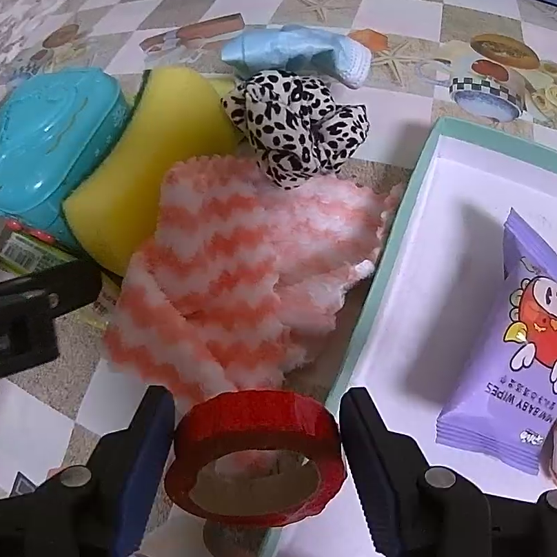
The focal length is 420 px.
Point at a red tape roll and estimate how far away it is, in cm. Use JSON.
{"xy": [250, 419], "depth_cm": 10.2}
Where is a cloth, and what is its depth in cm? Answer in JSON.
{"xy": [238, 285], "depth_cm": 17.7}
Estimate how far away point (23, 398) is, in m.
0.21
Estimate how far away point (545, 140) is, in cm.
19.8
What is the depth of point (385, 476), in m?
0.08
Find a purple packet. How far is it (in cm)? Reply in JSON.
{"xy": [514, 385], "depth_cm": 13.2}
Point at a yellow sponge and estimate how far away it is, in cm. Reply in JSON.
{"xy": [177, 120], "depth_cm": 17.2}
